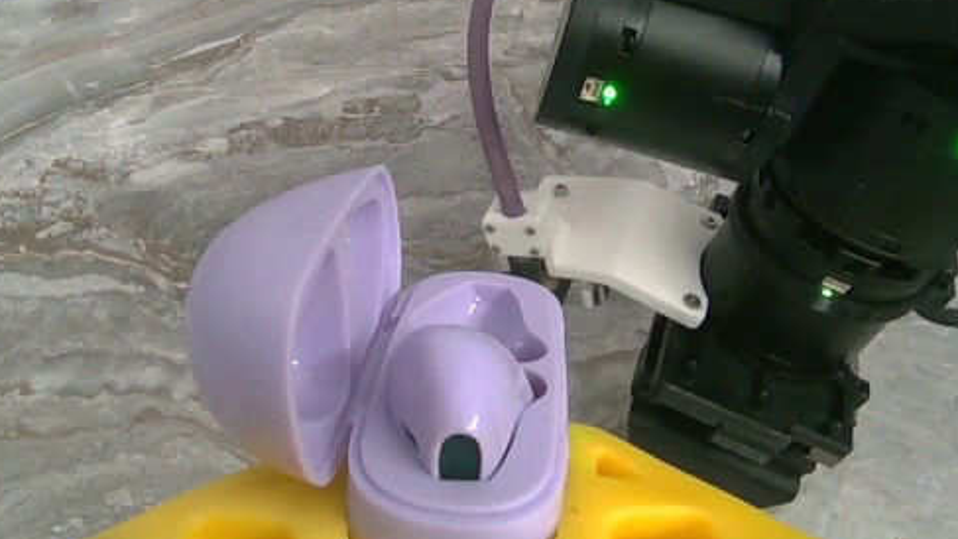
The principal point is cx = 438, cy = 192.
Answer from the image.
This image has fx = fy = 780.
Input: Give the lilac earbud's coordinates in the camera frame, in m, with axes x right, y down, z forward.
Output: 0.002, 0.017, 0.068
